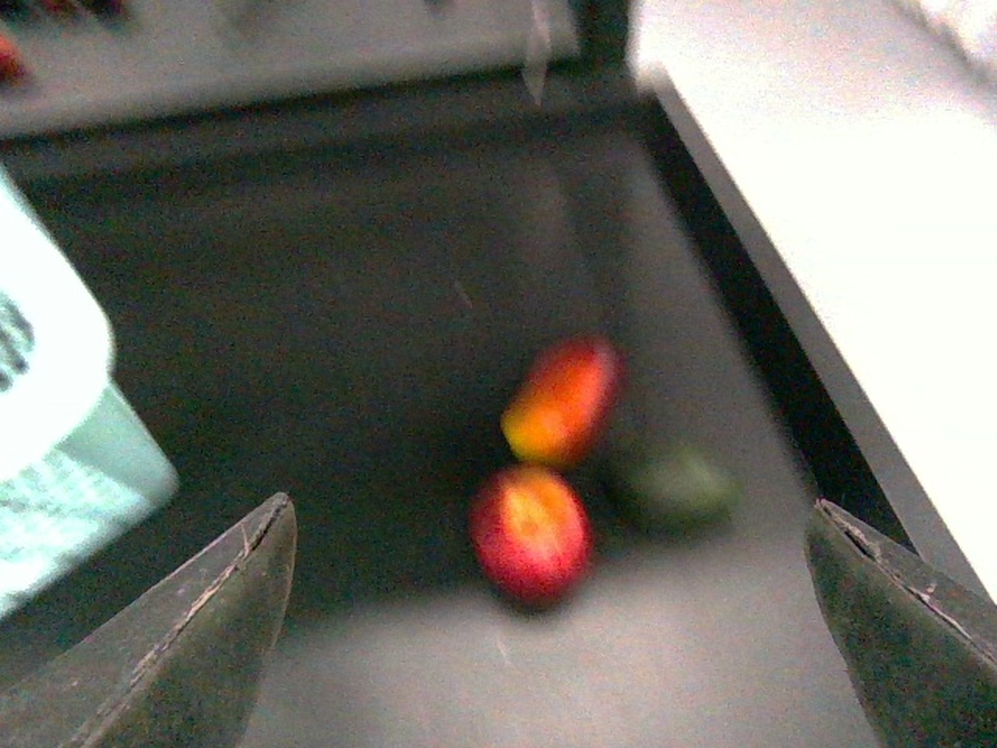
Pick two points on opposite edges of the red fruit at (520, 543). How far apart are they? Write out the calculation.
Real size ≈ 7.7 cm
Edges: (488, 576), (573, 491)
Apparent size = √((573 - 488)² + (576 - 491)²) = 120 px
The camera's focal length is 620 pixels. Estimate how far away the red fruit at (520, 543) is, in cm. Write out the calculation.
Depth = focal length × real size / apparent size = 620 × 7.7 / 120 = 39.8 cm
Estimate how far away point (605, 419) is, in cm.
50.9
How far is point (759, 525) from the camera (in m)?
0.452
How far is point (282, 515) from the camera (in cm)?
9.2
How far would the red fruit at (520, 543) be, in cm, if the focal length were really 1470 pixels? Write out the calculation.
Depth = focal length × real size / apparent size = 1470 × 7.7 / 120 = 94.3 cm
